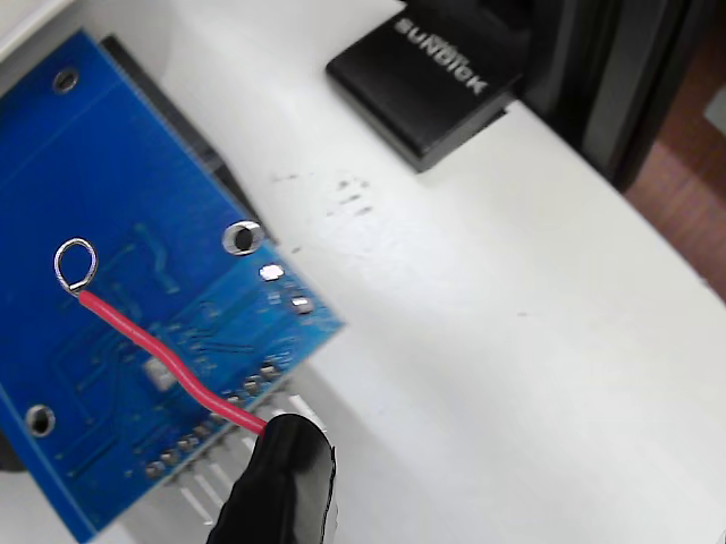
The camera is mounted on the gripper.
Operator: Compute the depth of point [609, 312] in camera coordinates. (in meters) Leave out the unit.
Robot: 0.248
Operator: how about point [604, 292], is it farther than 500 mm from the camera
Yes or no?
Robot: No.
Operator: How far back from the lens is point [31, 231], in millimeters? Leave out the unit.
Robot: 185
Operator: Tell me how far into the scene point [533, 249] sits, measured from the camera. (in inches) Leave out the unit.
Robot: 10.1
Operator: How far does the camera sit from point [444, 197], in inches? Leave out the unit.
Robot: 10.4
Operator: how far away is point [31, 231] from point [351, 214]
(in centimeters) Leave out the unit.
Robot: 11.3
